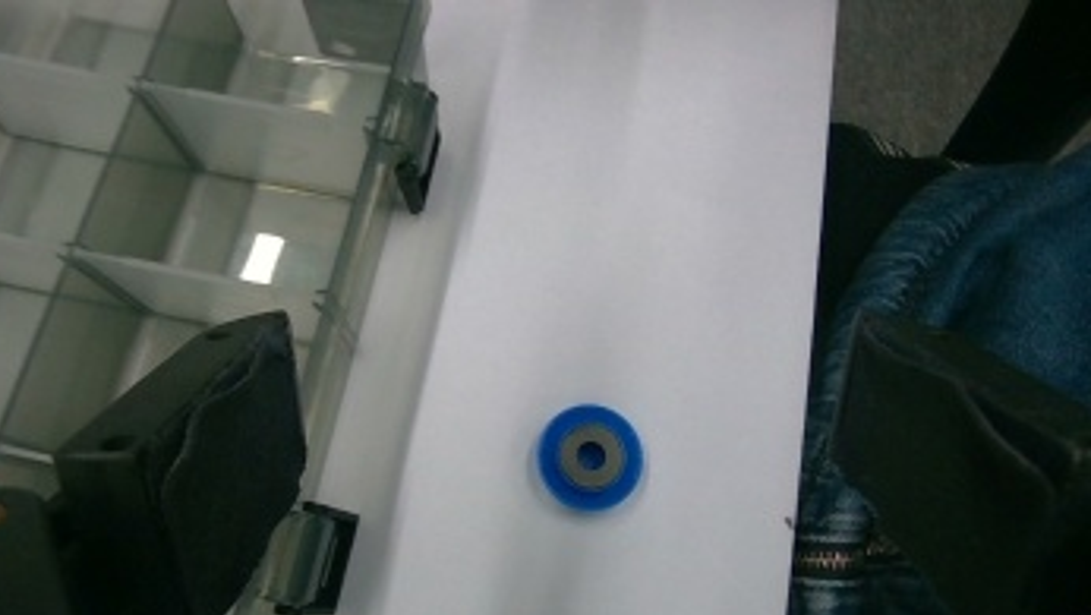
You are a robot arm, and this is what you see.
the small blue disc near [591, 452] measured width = 2.9 cm
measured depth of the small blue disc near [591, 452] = 19.2 cm
